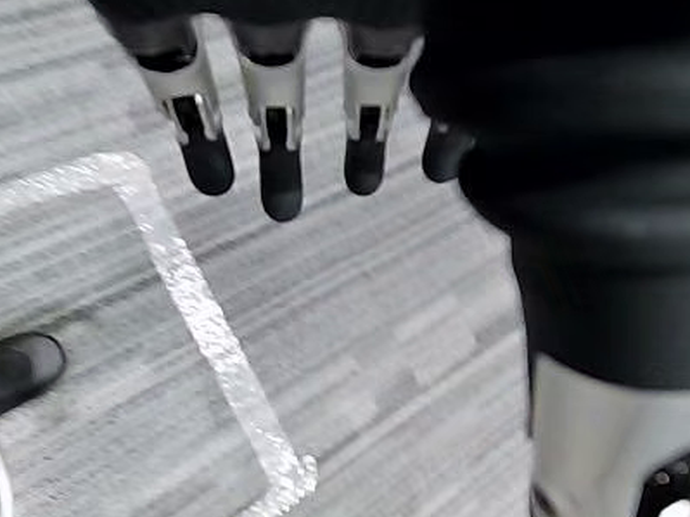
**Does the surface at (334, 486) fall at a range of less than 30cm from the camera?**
no

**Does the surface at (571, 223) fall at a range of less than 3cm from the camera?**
no

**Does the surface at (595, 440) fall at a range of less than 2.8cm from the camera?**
no

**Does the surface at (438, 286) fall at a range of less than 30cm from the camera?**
no

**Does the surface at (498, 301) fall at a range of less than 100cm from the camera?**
yes

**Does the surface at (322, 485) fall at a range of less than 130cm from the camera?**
yes

